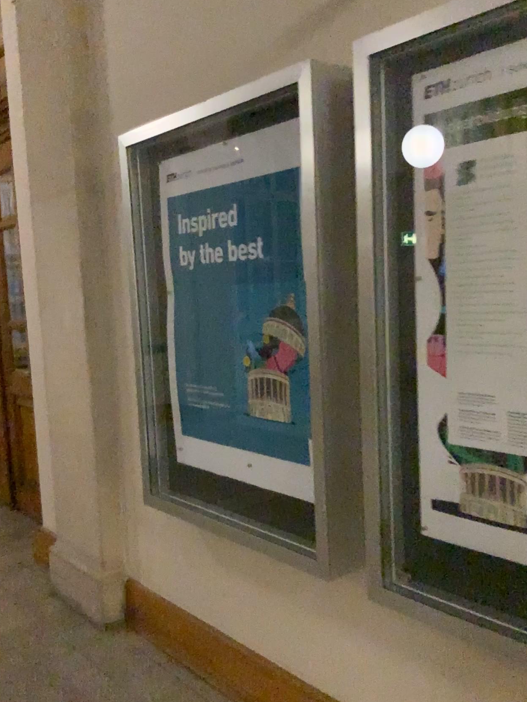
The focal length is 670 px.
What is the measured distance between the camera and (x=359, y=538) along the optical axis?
1.93 m

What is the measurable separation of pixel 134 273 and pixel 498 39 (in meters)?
1.68

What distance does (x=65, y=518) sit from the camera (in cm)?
360

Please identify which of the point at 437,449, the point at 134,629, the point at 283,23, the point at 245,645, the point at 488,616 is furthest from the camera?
the point at 134,629

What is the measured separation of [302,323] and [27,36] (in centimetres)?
228

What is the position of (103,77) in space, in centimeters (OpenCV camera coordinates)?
(-72, -123, 305)

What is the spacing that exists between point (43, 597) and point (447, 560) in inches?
99.7

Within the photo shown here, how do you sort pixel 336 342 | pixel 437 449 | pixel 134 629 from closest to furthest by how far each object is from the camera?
pixel 437 449, pixel 336 342, pixel 134 629

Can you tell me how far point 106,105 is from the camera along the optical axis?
3.05 meters

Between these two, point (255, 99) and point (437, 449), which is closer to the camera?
point (437, 449)

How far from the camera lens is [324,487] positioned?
2.01 meters

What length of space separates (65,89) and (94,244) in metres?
0.74

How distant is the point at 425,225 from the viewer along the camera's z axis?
5.58 feet

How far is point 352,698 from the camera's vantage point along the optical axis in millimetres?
2159

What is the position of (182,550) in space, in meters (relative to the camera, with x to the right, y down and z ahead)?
(-0.35, 0.87, 2.92)

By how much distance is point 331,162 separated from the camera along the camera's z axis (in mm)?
1962

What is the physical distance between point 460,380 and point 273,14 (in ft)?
4.34

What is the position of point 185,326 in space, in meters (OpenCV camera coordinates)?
(-0.30, -0.09, 2.58)

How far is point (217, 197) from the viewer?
2367 mm

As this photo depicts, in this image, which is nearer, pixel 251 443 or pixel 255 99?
pixel 255 99

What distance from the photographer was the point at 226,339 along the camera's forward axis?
2408mm

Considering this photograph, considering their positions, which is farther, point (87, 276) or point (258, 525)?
point (87, 276)

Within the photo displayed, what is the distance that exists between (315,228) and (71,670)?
83.8 inches
